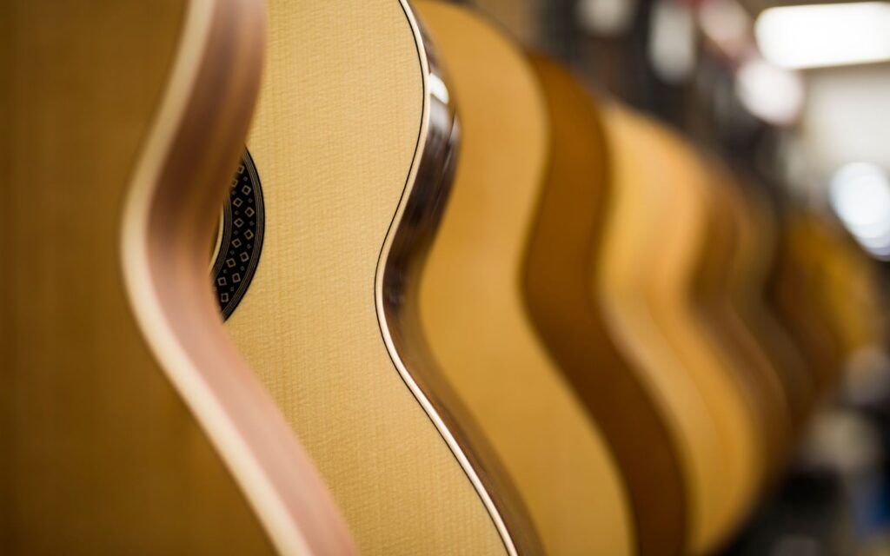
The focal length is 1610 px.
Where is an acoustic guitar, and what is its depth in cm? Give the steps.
Pixel: (587, 320)
Opposite edges: (534, 56), (655, 551)
Size in the image = sqrt((655 - 534)^2 + (551 - 56)^2) = 510 px
Real size: about 43.0 cm
Distance = focal length * real size / size in the image = 1610 * 43.0 / 510 = 135.7 cm
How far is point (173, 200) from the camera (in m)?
0.831
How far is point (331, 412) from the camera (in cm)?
93.2
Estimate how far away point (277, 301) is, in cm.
93.5
